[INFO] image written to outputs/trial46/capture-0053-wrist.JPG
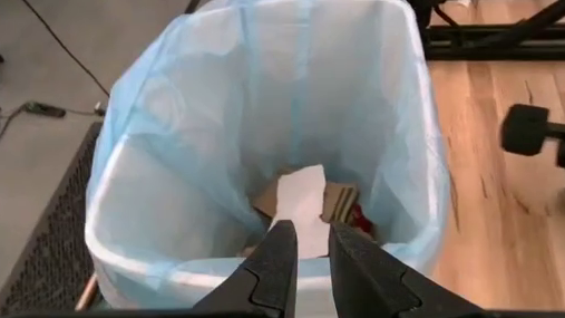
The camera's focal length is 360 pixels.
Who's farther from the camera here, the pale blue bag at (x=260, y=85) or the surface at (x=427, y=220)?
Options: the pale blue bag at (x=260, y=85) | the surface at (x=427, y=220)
the pale blue bag at (x=260, y=85)
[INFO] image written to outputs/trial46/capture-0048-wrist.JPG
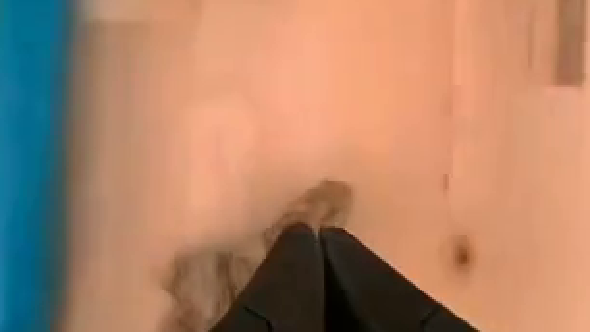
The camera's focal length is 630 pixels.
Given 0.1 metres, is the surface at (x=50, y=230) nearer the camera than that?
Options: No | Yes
No
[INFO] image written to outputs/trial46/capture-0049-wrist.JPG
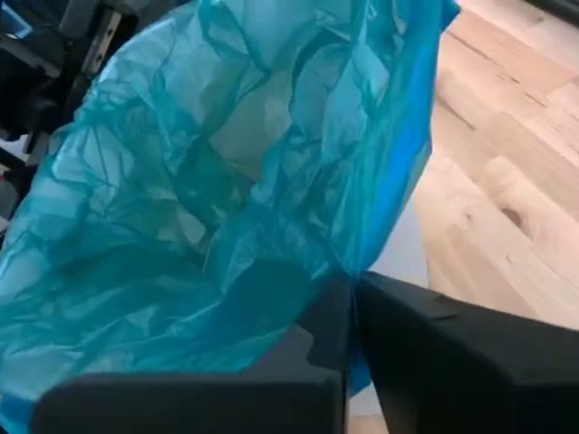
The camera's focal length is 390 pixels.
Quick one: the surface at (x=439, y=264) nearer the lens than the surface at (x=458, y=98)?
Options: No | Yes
Yes
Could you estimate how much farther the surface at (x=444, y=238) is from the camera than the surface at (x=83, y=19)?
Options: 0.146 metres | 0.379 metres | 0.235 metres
0.146 metres
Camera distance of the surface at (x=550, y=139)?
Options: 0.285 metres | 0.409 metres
0.409 metres
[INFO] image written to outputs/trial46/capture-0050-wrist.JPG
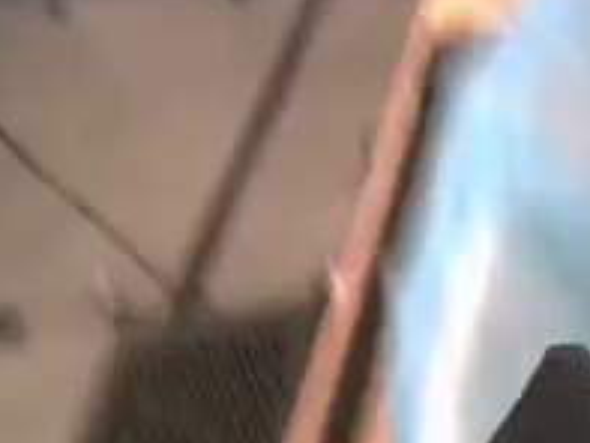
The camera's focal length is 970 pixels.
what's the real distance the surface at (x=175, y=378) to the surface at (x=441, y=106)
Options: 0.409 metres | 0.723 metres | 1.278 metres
0.409 metres
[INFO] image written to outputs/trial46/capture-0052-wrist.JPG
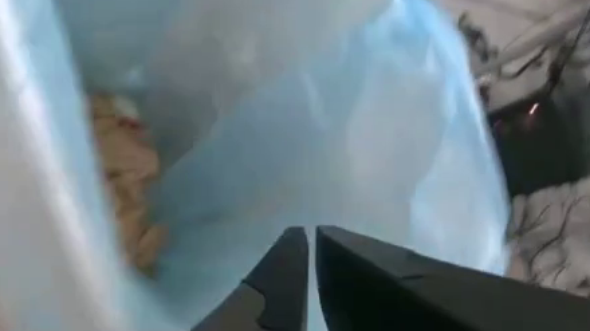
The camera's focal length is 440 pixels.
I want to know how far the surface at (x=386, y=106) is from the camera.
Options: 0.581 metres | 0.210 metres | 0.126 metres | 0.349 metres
0.210 metres
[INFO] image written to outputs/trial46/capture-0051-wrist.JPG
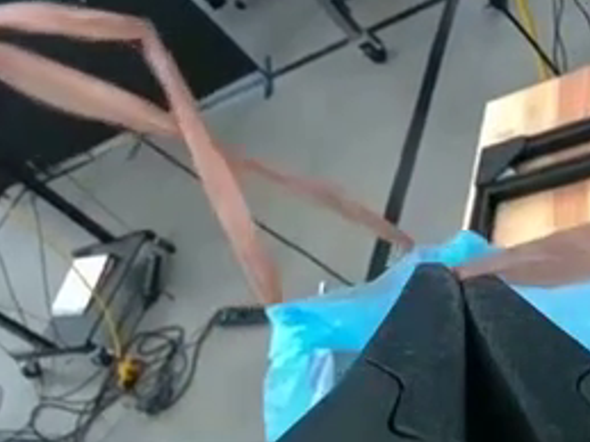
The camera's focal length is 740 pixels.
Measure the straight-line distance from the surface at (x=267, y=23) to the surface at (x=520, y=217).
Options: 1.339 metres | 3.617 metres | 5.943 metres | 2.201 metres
3.617 metres
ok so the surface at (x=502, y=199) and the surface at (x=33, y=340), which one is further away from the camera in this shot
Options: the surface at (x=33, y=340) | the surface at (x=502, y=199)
the surface at (x=33, y=340)
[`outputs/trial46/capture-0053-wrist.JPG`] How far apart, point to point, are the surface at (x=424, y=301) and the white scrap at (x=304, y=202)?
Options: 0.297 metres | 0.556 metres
0.297 metres
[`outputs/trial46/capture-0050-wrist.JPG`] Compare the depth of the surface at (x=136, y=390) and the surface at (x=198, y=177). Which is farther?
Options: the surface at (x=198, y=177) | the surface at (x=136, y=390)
the surface at (x=198, y=177)
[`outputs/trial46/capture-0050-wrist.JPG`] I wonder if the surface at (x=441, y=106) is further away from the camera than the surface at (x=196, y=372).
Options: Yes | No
No
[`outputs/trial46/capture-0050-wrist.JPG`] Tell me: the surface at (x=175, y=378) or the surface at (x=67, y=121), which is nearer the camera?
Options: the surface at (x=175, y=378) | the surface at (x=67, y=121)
the surface at (x=175, y=378)
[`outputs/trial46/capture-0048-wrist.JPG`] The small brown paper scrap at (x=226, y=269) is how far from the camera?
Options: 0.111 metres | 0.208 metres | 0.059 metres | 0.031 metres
0.208 metres
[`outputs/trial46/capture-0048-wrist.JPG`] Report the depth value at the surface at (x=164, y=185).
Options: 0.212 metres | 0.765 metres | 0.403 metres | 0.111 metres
0.212 metres
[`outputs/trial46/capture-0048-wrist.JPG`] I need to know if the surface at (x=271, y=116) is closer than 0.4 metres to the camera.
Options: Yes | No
Yes
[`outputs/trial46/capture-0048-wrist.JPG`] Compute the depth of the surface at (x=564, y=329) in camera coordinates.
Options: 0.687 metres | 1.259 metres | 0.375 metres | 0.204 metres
0.204 metres
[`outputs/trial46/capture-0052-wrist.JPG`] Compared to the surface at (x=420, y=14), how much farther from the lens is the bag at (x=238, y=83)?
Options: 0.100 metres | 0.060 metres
0.060 metres
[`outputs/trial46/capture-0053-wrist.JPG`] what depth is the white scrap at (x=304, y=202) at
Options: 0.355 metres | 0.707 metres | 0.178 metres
0.355 metres
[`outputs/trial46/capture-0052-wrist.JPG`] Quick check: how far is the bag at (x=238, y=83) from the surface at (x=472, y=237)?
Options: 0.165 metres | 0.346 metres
0.165 metres
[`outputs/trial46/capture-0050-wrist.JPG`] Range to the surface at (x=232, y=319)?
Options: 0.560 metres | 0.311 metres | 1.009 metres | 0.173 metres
1.009 metres
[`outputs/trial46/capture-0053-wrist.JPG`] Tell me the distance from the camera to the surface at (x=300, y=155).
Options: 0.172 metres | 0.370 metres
0.370 metres
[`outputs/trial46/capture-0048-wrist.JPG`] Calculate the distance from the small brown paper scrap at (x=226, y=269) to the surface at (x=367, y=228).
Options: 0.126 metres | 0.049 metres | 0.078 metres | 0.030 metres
0.049 metres
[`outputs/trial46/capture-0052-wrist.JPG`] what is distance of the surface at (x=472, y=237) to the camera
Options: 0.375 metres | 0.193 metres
0.193 metres
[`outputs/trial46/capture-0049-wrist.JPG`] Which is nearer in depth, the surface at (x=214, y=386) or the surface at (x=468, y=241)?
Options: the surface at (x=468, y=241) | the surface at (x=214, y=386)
the surface at (x=214, y=386)
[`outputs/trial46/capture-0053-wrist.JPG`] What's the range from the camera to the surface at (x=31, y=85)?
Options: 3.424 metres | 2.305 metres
2.305 metres
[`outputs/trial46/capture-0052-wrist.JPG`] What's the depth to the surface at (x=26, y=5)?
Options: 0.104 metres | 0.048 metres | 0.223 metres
0.104 metres
